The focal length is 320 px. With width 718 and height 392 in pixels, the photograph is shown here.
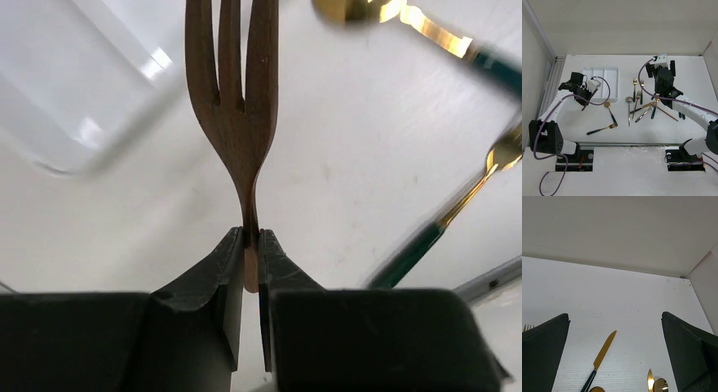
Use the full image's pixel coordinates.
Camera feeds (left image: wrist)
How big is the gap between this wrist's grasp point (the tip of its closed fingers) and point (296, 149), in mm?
92

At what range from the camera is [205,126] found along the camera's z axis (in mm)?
128

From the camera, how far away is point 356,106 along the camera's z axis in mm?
206

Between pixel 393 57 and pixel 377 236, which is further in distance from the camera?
pixel 377 236

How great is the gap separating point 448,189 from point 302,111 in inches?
4.85

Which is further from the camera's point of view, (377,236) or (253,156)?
(377,236)

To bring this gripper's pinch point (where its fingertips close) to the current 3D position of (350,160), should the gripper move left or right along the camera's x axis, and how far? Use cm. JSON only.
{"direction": "right", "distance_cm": 6.7}

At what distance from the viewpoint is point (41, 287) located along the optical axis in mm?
283

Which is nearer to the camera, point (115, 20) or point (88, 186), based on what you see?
point (115, 20)

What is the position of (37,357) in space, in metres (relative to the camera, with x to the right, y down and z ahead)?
(-0.022, 0.015, 0.030)

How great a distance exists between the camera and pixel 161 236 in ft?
0.838

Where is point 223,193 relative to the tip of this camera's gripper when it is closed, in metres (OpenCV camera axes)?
(-0.023, -0.021, 0.088)

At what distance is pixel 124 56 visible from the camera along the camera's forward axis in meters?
0.191

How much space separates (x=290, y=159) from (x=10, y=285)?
0.898 ft

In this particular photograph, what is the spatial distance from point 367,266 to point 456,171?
0.100 m

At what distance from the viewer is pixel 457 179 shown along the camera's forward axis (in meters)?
0.227

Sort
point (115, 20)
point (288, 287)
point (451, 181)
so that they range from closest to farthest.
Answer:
point (288, 287) < point (115, 20) < point (451, 181)

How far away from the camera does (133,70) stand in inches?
7.68

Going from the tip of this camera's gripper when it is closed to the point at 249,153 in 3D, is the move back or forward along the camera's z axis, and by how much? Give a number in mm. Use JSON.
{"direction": "back", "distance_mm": 24}

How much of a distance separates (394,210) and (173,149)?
0.168 m

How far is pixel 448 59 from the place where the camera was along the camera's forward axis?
0.192m

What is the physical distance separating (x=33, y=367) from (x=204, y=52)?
117 millimetres

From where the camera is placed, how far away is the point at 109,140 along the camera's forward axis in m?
0.215

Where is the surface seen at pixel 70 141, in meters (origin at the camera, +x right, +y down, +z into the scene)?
(-0.132, -0.040, 0.217)

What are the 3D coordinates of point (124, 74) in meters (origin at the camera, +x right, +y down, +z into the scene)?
(-0.086, -0.078, 0.196)

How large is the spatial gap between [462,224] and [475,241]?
0.076ft

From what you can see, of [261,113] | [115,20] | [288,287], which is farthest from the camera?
[115,20]
